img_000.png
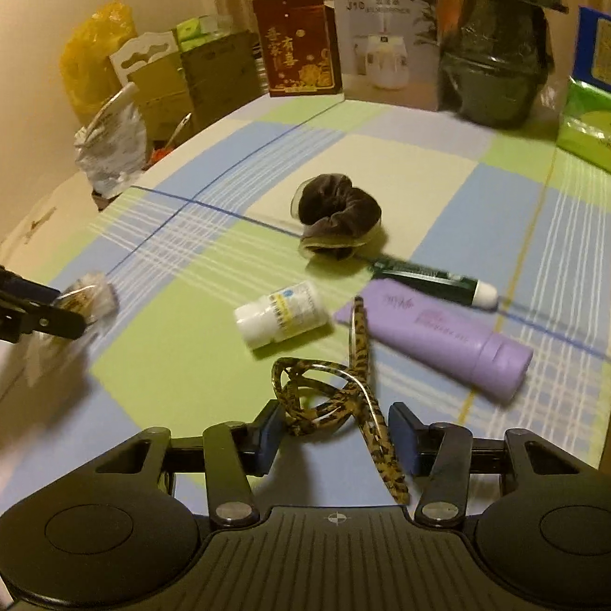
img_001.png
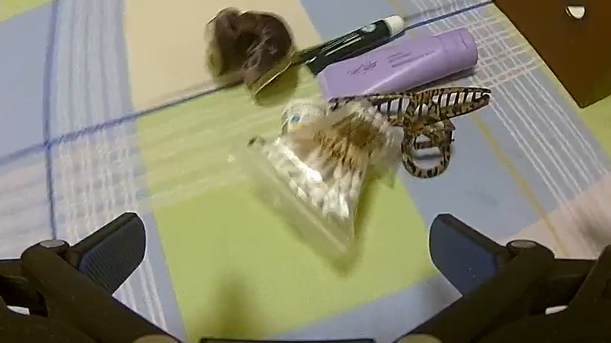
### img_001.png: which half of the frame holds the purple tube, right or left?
Right

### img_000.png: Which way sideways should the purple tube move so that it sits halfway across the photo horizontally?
Left

